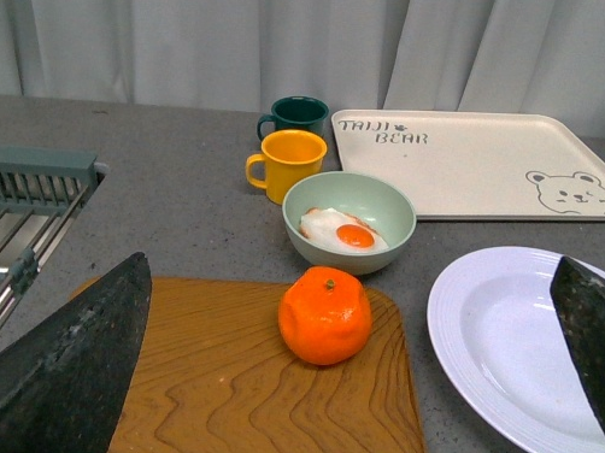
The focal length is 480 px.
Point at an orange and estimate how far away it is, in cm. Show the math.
Pixel: (323, 315)
Opposite edges: (293, 350), (360, 283)
Size in pixels = √((360 - 293)² + (350 - 283)²) = 95 px
True size ≈ 7.3 cm
Depth = focal length · true size / size in pixels = 480 · 7.3 / 95 = 36.9 cm
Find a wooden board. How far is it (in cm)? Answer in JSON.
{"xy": [219, 393], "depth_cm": 35.6}
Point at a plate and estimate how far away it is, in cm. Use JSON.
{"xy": [492, 321], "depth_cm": 43.4}
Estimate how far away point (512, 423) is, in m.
0.328
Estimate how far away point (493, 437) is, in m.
0.348
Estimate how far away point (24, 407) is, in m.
0.062
